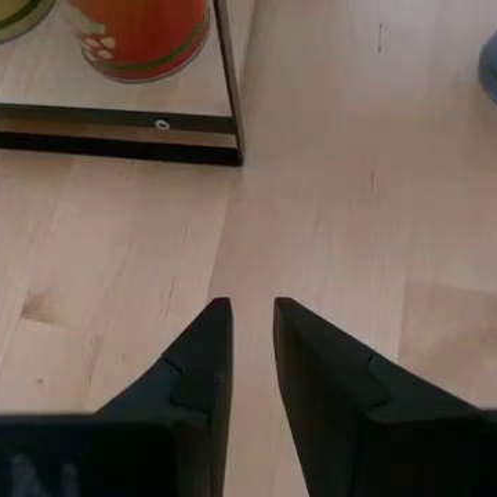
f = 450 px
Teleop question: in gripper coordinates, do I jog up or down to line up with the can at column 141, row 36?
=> Move the gripper up.
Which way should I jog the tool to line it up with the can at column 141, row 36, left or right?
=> Confirmed: left.
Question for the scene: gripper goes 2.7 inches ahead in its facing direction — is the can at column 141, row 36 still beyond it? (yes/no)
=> Yes
